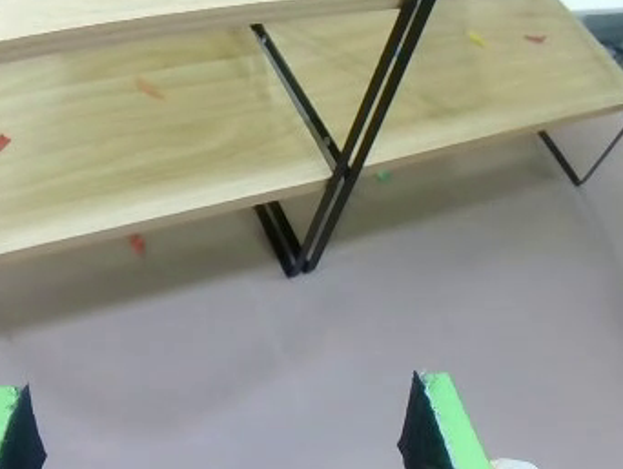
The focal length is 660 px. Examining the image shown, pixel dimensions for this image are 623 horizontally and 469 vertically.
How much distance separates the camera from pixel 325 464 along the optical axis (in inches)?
21.64

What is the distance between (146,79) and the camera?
52.1 centimetres

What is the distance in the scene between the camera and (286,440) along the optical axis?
55.3 cm

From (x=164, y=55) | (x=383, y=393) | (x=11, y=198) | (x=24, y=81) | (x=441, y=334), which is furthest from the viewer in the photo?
(x=441, y=334)

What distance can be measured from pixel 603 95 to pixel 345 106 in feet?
1.010

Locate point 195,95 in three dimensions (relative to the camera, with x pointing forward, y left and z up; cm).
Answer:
(52.3, 9.2, 11.3)

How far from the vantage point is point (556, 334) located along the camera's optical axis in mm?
679

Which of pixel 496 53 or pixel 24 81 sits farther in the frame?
pixel 496 53

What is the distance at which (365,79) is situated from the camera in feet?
1.893

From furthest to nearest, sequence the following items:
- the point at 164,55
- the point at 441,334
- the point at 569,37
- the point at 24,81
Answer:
the point at 569,37 > the point at 441,334 > the point at 164,55 > the point at 24,81

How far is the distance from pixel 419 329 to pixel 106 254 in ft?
1.023

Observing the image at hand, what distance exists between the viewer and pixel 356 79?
0.575m

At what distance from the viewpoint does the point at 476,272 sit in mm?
693

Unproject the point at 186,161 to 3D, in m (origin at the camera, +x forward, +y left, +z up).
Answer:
(0.485, 0.093, 0.055)

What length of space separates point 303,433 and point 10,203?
312 mm

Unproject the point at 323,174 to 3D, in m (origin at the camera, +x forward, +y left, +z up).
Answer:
(0.510, -0.010, 0.046)

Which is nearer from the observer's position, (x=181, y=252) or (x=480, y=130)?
(x=480, y=130)

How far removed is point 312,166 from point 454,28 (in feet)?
0.852

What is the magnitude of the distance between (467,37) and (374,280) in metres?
0.264

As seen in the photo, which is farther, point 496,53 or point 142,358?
point 496,53

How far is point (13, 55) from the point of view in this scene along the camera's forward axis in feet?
0.936

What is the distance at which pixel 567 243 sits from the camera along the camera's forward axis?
0.749 meters

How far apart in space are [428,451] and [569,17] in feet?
2.390
